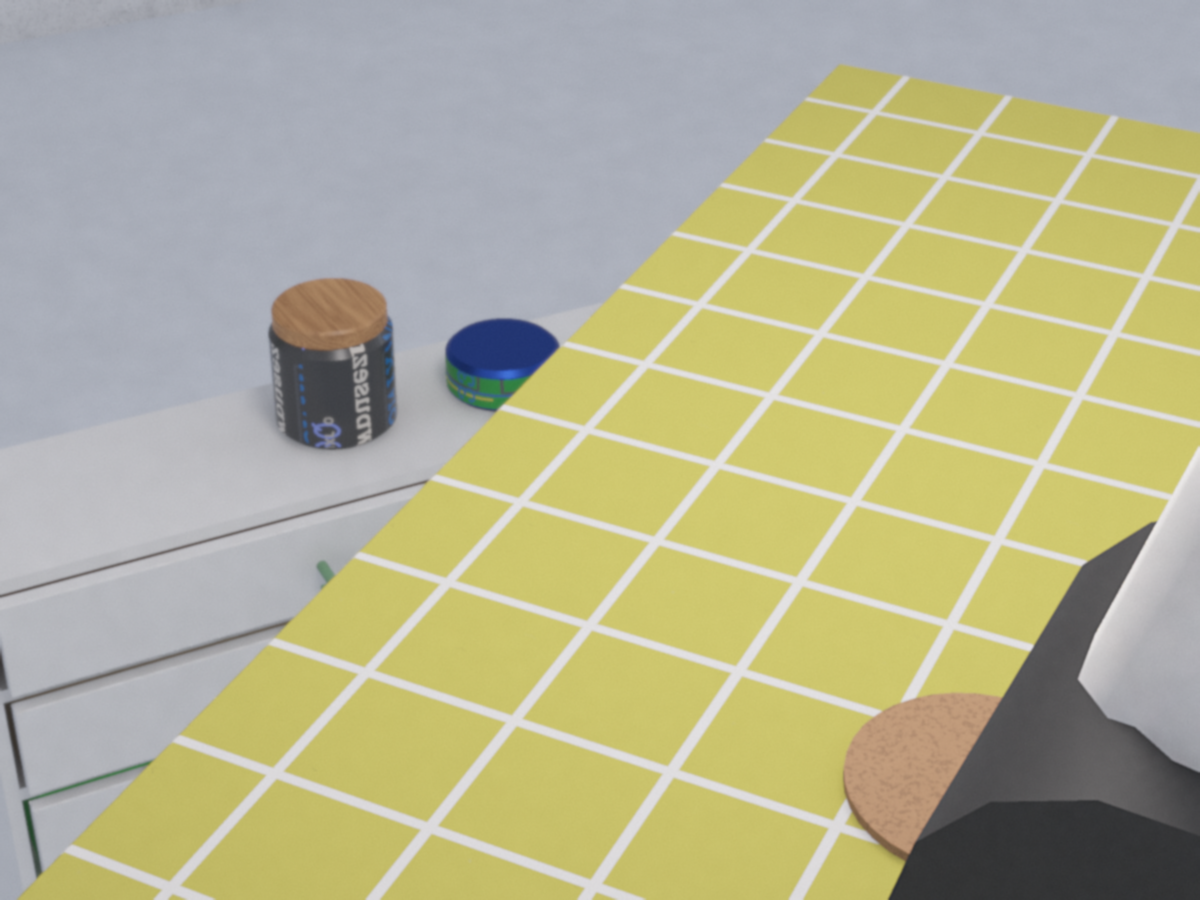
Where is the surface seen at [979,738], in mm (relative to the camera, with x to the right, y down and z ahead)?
(87, 66, 492)

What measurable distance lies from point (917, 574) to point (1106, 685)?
333mm

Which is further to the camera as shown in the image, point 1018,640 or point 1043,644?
point 1018,640

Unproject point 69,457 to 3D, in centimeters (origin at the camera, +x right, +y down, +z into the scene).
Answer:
(-37.3, 0.5, 151.0)

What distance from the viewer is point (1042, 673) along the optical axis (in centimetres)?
49.7

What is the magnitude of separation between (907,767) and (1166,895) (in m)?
0.265

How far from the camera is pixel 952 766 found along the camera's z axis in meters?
0.703

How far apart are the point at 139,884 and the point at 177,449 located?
0.883 m

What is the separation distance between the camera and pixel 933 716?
724mm

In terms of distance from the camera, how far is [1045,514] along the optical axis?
32.70 inches

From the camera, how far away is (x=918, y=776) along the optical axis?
0.699 meters

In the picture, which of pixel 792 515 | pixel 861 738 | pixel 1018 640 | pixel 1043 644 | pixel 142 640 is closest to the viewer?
pixel 1043 644

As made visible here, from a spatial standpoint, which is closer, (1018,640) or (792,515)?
(1018,640)

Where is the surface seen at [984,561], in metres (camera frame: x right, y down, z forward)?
(0.144, 0.042, 0.805)

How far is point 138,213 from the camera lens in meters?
2.798

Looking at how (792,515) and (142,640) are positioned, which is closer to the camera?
(792,515)

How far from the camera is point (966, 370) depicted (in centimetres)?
92.0

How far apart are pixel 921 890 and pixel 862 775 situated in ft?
0.749

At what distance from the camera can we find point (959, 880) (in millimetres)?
464

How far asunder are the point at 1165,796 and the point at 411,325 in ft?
7.095

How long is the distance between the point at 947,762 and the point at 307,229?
84.75 inches

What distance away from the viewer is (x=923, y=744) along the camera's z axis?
2.335 ft

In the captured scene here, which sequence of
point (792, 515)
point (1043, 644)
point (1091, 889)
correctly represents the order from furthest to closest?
point (792, 515), point (1043, 644), point (1091, 889)
